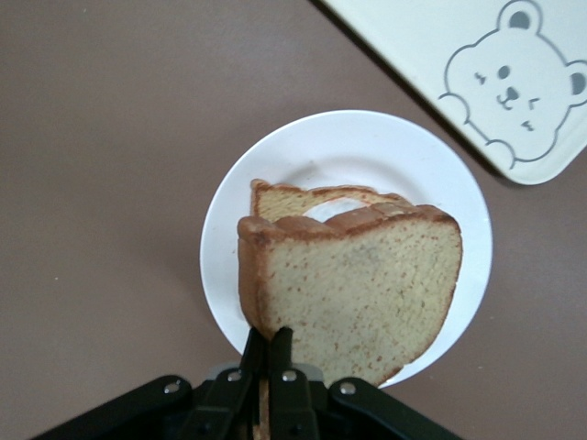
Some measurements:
[request] How much farther from the viewer is the surface at x=554, y=414 than the egg slice seen at x=323, y=207?
[reply] 8.1 cm
[request] The surface at x=370, y=258 vs the surface at x=358, y=60: is the first one nearer the camera? Reply YES or NO.
[reply] YES
[request] I'd like to know the distance between the egg slice seen at x=323, y=207 and the surface at x=15, y=171.
[reply] 25.1 cm
[request] From the surface at x=159, y=32, how far is the surface at x=541, y=314?
[reply] 41.0 cm
[request] how far is the surface at x=370, y=258 from the surface at x=554, y=414 in real life
[reply] 31.9 cm
